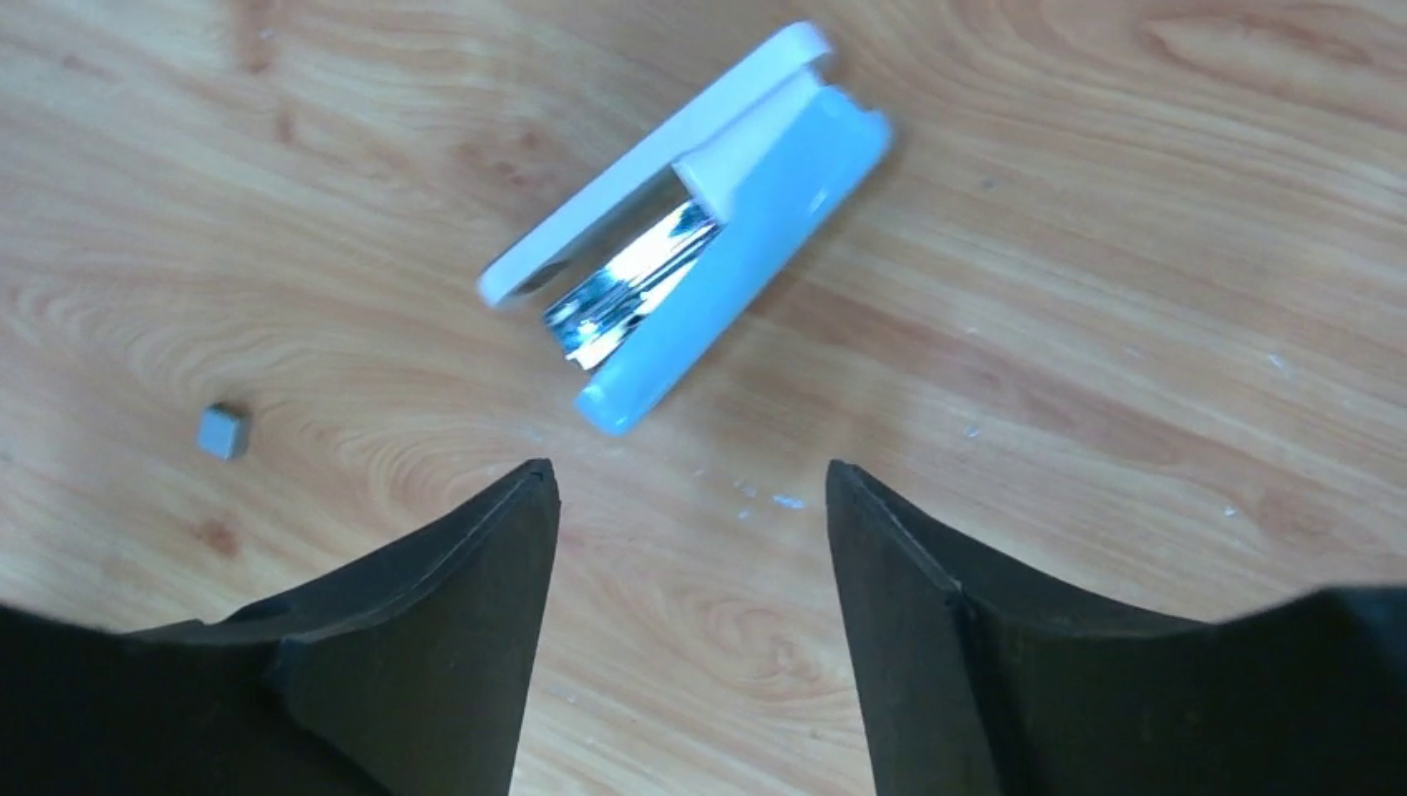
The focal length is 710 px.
the pale blue-and-white stapler size along longest axis:
9.2cm
the pale blue-and-white stapler width:
4.5cm
the pale blue-and-white stapler distance to camera:
16.4cm
